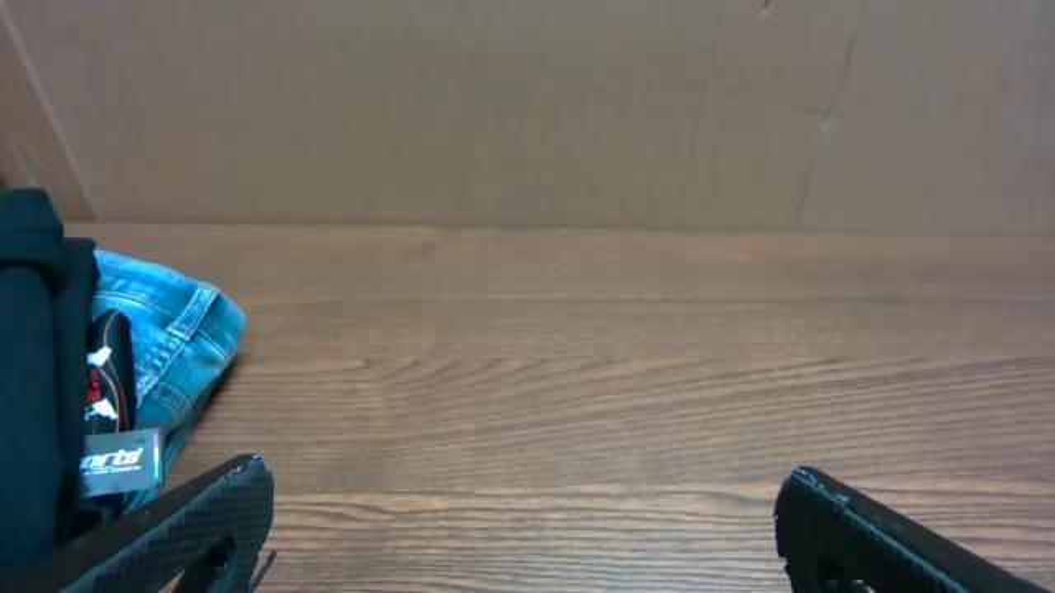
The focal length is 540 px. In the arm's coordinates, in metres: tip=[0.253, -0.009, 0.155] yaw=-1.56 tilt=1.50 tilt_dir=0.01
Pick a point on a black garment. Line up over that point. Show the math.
Black garment: pixel (50, 274)
Going straight down, the gripper lands: below the image
Error right in the image ~ -0.227 m
Error up in the image ~ 0.157 m
Image right, in the arm's axes = (cos(yaw), sin(yaw)) = (cos(-1.56), sin(-1.56)) = (0.011, -1.000)
Image up, in the arm's axes = (-sin(yaw), cos(yaw)) = (1.000, 0.011)
Move = error right * image right + error up * image up = -0.227 * (0.011, -1.000) + 0.157 * (1.000, 0.011) = (0.155, 0.229) m
Target = tip + move = (0.253, -0.009) + (0.155, 0.229) = (0.408, 0.220) m
Length of the move = sqrt(0.155**2 + 0.229**2) = 0.277 m
Lined up before moving (within 0.02 m)? 0.277 >= 0.02, so no
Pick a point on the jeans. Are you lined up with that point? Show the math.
Jeans: pixel (188, 322)
Going straight down, the gripper lands: below the image
Error right in the image ~ -0.205 m
Error up in the image ~ 0.208 m
Image right, in the arm's axes = (cos(yaw), sin(yaw)) = (cos(-1.56), sin(-1.56)) = (0.011, -1.000)
Image up, in the arm's axes = (-sin(yaw), cos(yaw)) = (1.000, 0.011)
Move = error right * image right + error up * image up = -0.205 * (0.011, -1.000) + 0.208 * (1.000, 0.011) = (0.206, 0.207) m
Target = tip + move = (0.253, -0.009) + (0.206, 0.207) = (0.459, 0.198) m
Length of the move = sqrt(0.206**2 + 0.207**2) = 0.292 m
Lined up (within 0.02 m)? 0.292 >= 0.02, so no
